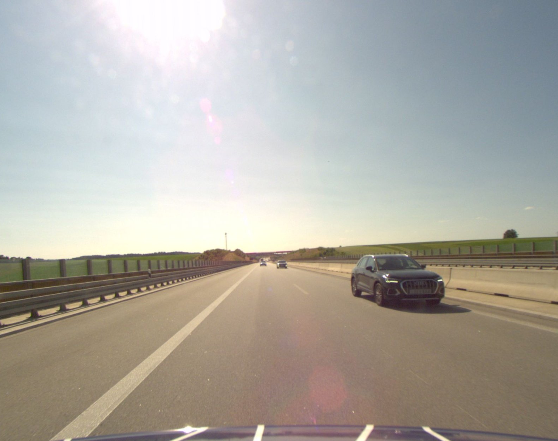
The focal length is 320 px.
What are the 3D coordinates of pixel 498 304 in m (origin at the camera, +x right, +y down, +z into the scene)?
(6.35, 2.47, 9.53)

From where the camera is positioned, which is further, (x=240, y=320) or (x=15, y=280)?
(x=15, y=280)

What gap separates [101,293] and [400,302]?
11328 millimetres

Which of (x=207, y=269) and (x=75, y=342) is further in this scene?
(x=207, y=269)

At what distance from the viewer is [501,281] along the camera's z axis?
1038 cm

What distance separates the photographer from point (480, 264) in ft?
104

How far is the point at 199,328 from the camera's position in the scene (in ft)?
24.9

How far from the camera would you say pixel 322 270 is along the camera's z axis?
3640cm

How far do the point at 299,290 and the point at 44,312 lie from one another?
11076 millimetres

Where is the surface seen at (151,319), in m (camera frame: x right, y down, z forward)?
(-3.79, 2.92, 9.00)

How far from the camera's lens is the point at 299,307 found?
10733 millimetres

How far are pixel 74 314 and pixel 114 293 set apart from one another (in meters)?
3.24

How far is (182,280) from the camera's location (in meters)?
25.8

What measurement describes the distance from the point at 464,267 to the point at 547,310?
2913 cm

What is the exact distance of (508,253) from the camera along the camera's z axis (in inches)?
1187

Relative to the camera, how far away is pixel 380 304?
1103cm

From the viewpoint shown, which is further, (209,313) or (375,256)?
(375,256)

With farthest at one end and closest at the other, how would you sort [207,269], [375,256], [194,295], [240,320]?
[375,256]
[207,269]
[194,295]
[240,320]

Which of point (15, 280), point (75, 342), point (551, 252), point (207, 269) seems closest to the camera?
point (75, 342)

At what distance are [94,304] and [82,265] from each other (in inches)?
105

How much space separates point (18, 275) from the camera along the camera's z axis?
9964 mm

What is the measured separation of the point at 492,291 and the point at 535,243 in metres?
22.0

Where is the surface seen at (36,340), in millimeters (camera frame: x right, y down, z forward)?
(-5569, 2720, 6741)
